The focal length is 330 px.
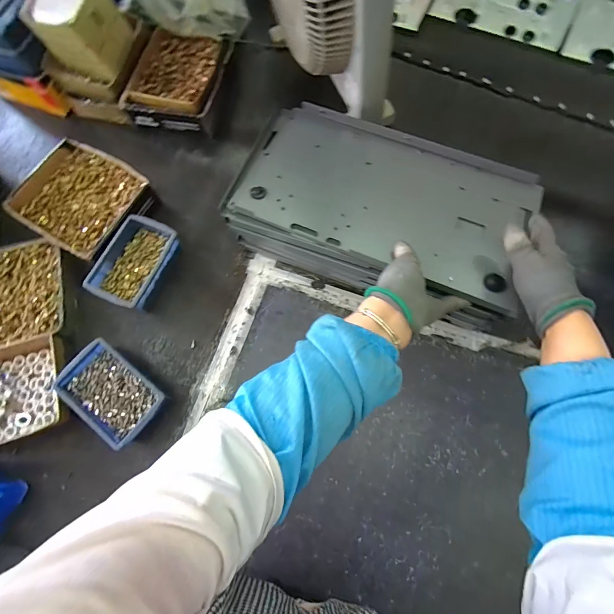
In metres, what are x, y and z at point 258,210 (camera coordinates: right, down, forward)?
(-0.071, -0.141, 0.481)

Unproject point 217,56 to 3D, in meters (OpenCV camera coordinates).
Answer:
(-0.174, -0.485, 0.641)

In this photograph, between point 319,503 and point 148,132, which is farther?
point 148,132

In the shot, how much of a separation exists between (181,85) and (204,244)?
32.3 cm

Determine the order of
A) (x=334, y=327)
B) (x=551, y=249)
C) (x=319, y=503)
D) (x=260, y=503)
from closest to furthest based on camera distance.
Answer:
(x=260, y=503) → (x=334, y=327) → (x=551, y=249) → (x=319, y=503)

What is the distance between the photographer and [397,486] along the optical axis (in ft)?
1.557

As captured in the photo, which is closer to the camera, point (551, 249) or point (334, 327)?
point (334, 327)

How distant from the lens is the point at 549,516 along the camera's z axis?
0.946 feet

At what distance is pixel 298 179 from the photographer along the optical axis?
505 millimetres

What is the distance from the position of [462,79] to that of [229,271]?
639 millimetres

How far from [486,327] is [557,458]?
222 millimetres

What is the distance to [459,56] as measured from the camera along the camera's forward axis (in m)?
0.714

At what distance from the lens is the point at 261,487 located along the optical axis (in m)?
0.251

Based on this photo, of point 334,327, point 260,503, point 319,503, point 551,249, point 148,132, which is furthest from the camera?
point 148,132

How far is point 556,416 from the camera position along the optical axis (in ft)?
1.054

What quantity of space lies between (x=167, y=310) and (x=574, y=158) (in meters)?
0.812

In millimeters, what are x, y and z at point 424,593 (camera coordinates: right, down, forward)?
(155, 380, 435)

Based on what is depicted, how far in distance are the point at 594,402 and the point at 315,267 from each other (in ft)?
1.272

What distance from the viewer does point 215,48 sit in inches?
25.62

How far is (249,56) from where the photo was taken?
0.764 m

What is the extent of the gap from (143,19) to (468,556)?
3.507ft

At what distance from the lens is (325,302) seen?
55.2 cm

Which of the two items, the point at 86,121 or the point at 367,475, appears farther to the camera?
the point at 86,121
